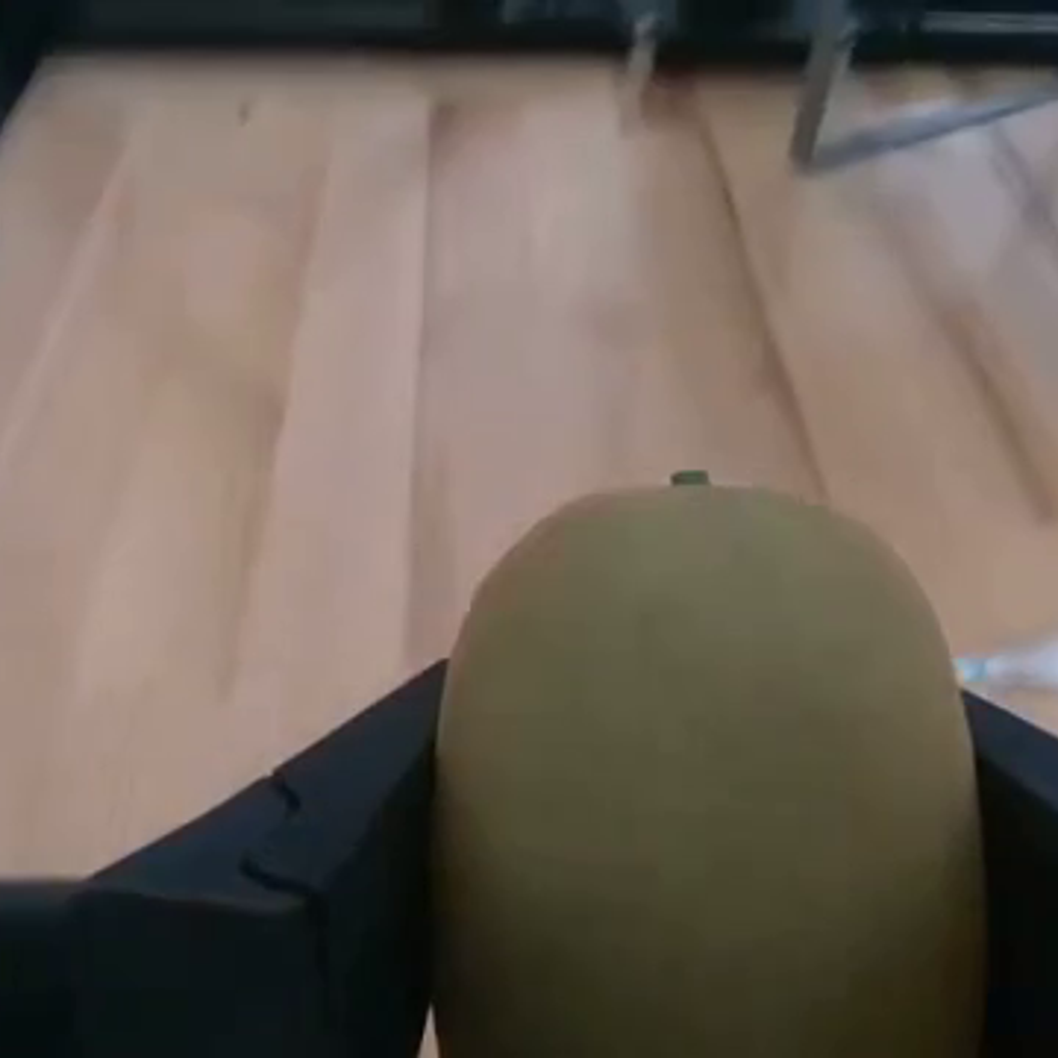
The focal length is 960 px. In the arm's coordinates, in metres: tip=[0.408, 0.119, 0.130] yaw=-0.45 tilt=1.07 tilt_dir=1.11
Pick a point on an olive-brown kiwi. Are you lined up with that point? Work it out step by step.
Olive-brown kiwi: at (706, 768)
Going straight down, the gripper lands at: (696, 697)
Gap right in the image ≈ -0.003 m
Gap up in the image ≈ -0.024 m
Image right, in the arm's axes = (cos(yaw), sin(yaw)) = (cos(-0.45), sin(-0.45)) = (0.900, -0.435)
Image up, in the arm's axes = (-sin(yaw), cos(yaw)) = (0.435, 0.900)
Move = gap right × image right + gap up × image up = -0.003 × (0.900, -0.435) + (-0.024) × (0.435, 0.900) = (-0.013, -0.020) m
Target = tip + move = (0.408, 0.119) + (-0.013, -0.020) = (0.395, 0.099) m
Distance to move = √((-0.013)² + (-0.020)²) = 0.024 m
Lined up (within 0.02 m)? 0.024 ≥ 0.02, so no
